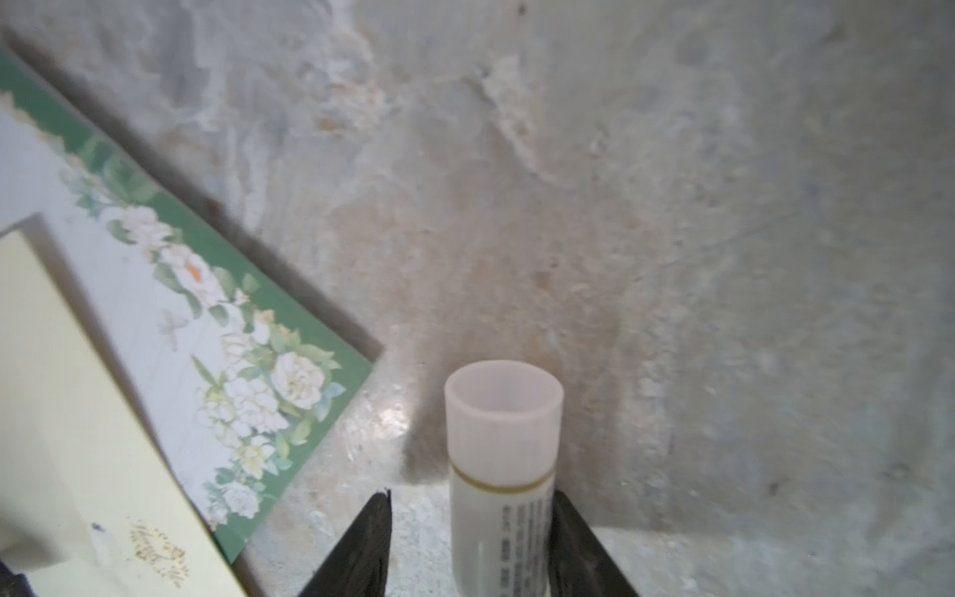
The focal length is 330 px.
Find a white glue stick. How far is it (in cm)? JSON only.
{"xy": [505, 562], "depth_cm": 8.0}
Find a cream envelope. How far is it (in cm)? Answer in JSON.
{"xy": [104, 531], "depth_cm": 13.5}
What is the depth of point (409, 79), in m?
0.07
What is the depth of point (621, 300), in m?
0.08
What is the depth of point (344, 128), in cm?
7.7
